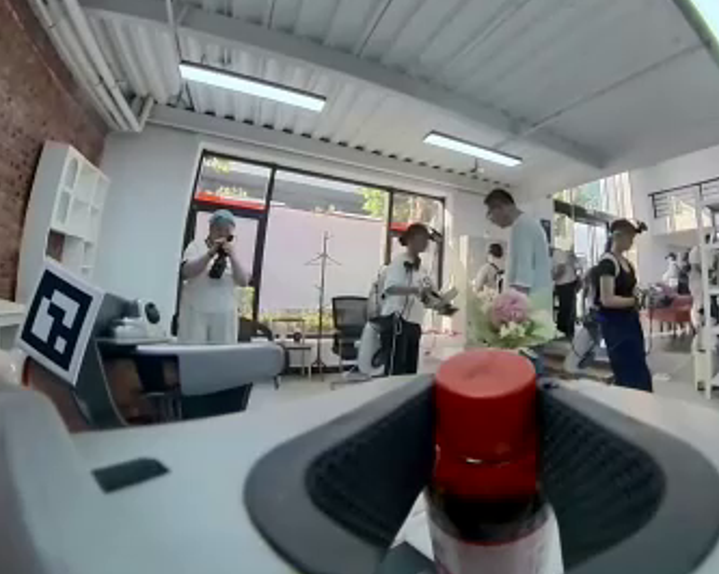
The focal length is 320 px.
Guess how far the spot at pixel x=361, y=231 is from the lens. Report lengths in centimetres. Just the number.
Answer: 468.8
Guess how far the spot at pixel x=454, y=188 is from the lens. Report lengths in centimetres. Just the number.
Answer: 470.8
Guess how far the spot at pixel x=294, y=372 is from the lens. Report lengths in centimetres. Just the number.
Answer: 420.8
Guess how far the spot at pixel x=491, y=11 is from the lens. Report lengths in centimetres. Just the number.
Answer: 153.1
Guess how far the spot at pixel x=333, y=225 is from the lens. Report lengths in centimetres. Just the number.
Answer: 460.2
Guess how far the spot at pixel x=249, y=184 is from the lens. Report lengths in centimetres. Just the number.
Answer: 431.5
